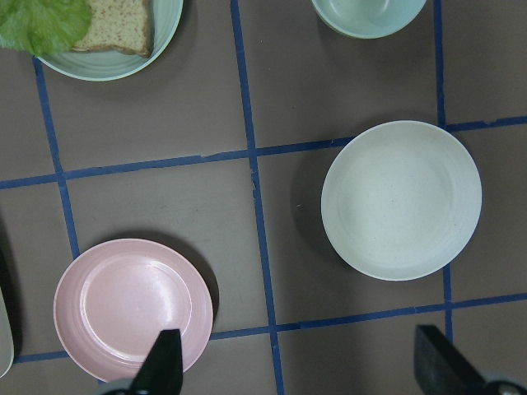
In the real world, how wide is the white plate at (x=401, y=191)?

20.0 centimetres

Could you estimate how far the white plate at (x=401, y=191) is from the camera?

49.1 centimetres

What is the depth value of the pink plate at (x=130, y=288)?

50.4 centimetres

